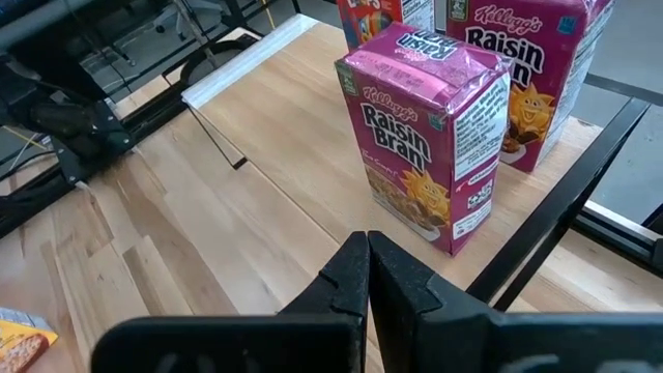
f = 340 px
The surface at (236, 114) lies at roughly 36.7 cm from the camera.
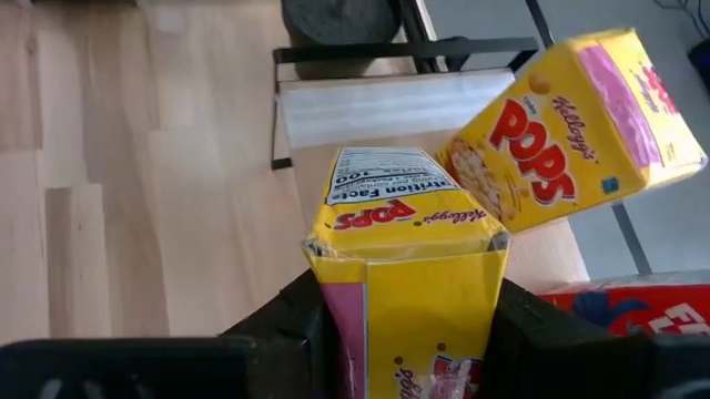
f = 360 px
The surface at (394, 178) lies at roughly 9.3 cm from the camera.
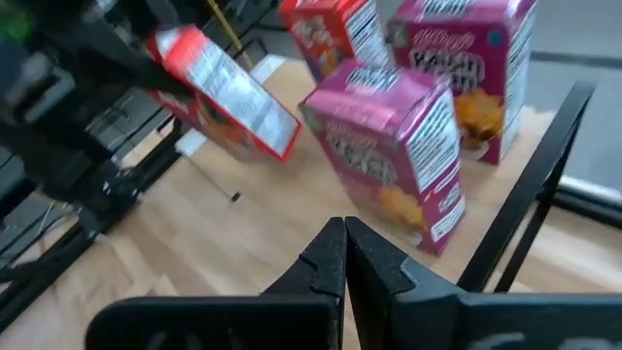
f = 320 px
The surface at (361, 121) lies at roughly 14.9 cm from the camera.
